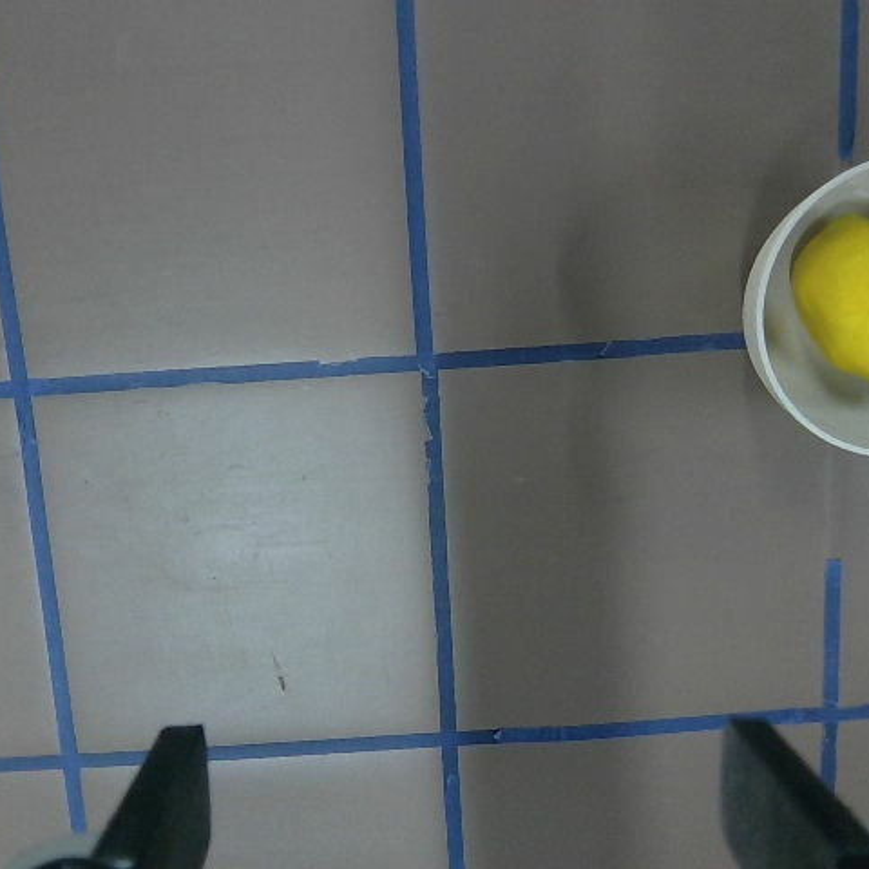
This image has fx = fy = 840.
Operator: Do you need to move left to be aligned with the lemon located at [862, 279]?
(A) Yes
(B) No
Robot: B
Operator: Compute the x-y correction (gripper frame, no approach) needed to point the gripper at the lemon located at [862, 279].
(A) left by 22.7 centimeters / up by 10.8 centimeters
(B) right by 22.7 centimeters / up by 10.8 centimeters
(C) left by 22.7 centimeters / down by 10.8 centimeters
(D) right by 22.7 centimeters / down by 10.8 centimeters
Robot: B
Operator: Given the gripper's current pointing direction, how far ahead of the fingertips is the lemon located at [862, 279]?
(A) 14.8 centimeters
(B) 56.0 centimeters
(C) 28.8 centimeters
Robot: C
